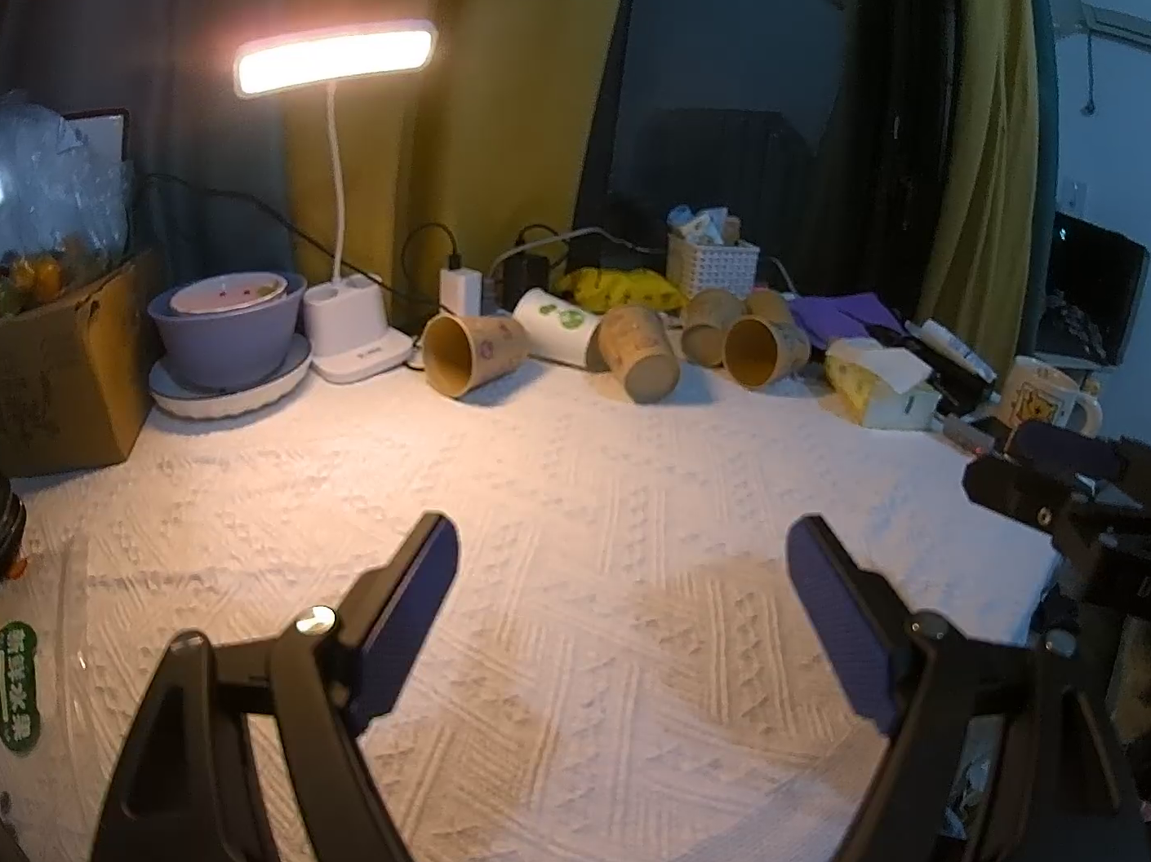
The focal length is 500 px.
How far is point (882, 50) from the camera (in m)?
0.903
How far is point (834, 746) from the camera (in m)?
0.166
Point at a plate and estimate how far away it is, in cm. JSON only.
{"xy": [265, 392], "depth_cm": 34.2}
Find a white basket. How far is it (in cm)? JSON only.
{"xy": [696, 267], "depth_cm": 60.6}
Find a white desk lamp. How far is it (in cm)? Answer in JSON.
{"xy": [347, 330], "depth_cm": 44.3}
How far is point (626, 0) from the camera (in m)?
0.527
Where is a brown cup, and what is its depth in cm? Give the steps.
Position in the image: (633, 338)
Edge pixels: (608, 365), (668, 341)
Apparent span = sqrt((668 - 608)^2 + (365 - 341)^2) = 65 px
Actual span ≈ 5.8 cm
Distance from the camera = focal length * actual span / apparent span = 500 * 5.8 / 65 = 44.6 cm
